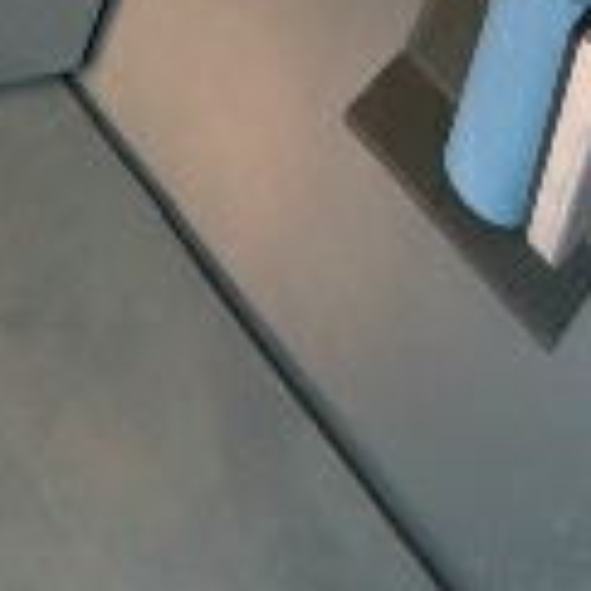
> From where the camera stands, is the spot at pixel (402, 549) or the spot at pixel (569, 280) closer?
The spot at pixel (569, 280)
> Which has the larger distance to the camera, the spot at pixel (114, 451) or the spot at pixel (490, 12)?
The spot at pixel (114, 451)
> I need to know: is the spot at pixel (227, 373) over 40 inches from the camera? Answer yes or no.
No
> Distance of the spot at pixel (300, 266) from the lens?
16.3 inches
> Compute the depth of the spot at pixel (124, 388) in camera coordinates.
16.7 inches
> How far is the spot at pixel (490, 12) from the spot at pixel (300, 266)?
6.8 inches
